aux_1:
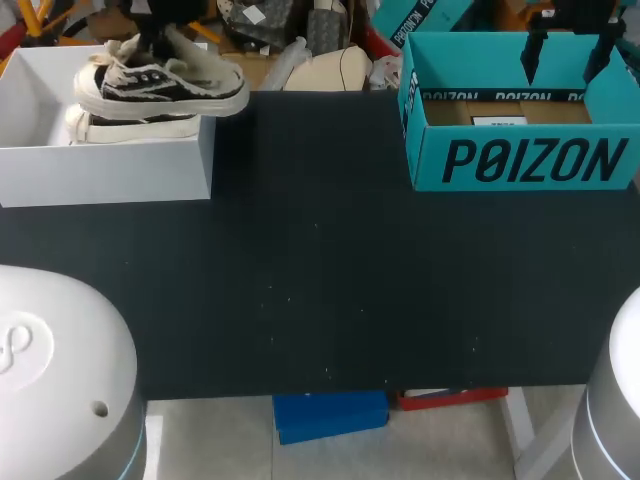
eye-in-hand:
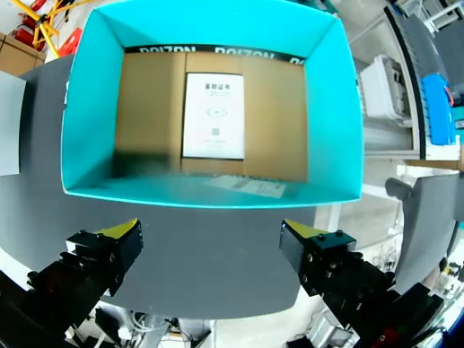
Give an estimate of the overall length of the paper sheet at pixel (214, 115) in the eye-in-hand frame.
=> 16.4 cm or so.
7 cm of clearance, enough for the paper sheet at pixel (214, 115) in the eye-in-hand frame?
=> no
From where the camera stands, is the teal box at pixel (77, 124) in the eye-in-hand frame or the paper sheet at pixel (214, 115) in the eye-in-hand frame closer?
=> Looks like the teal box.
